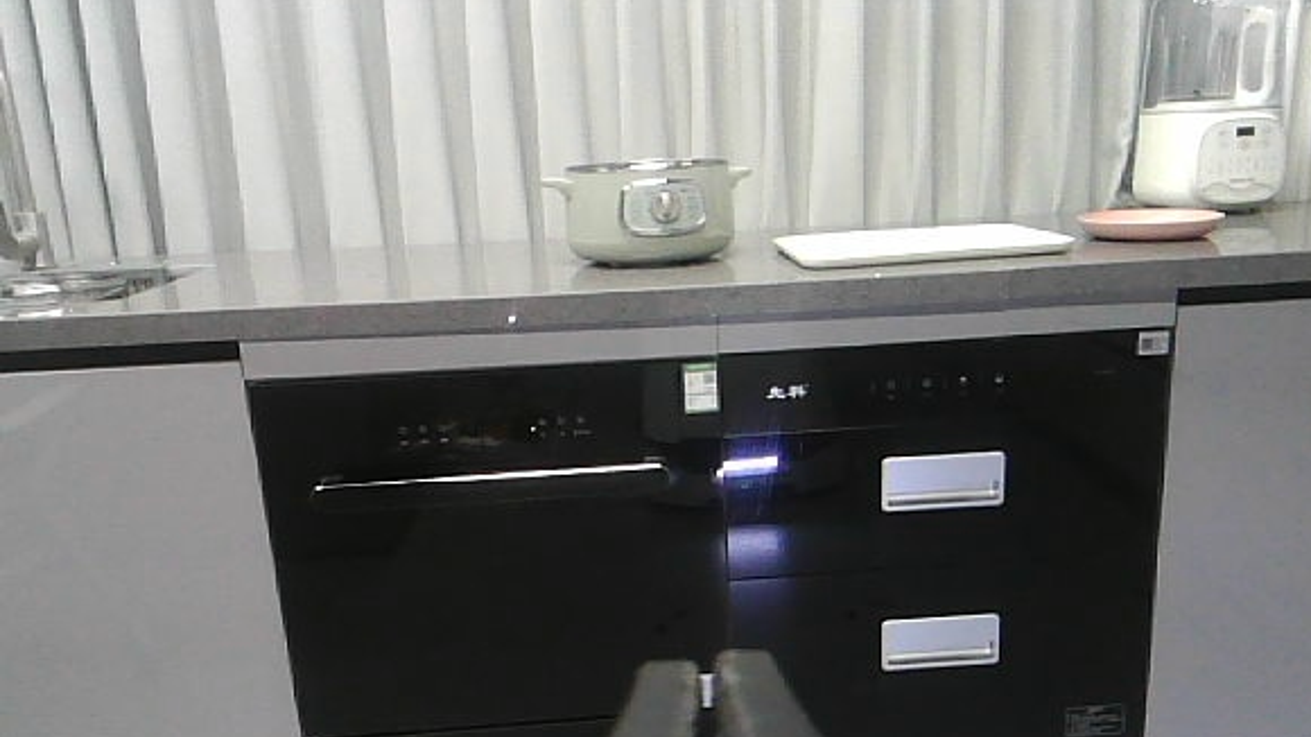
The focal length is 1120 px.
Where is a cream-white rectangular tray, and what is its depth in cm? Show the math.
Pixel: (925, 247)
Edges: (781, 254), (1072, 235)
Span in the image = √((1072 − 781)² + (254 − 235)²) = 292 px
Actual span ≈ 39.7 cm
Distance from the camera = focal length × actual span ÷ span in the image = 1120 × 39.7 ÷ 292 = 152.3 cm
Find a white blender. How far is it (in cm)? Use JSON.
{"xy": [1210, 96], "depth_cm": 186.9}
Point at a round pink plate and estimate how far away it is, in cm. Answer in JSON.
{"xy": [1151, 224], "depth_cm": 154.6}
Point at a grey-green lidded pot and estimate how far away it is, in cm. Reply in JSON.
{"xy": [649, 209], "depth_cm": 149.6}
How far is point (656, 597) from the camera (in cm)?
149.5
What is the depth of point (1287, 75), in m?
1.824
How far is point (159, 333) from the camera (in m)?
1.352
